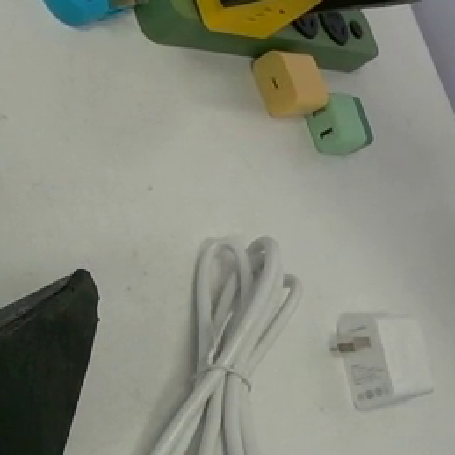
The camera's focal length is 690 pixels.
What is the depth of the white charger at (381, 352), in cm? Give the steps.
Actual size ≈ 5.5 cm
Endpoints: (372, 315), (394, 402)
Apparent size = sqrt((394 - 372)^2 + (402 - 315)^2) = 90 px
Distance from the camera = focal length * actual size / apparent size = 690 * 5.5 / 90 = 42.2 cm
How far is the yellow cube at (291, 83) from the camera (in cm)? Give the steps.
Actual size ≈ 4.6 cm
Endpoints: (278, 51), (303, 114)
Apparent size = sqrt((303 - 278)^2 + (114 - 51)^2) = 68 px
Distance from the camera = focal length * actual size / apparent size = 690 * 4.6 / 68 = 46.7 cm
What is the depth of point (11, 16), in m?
0.33
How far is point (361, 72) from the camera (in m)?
0.62
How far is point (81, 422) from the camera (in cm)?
28.4
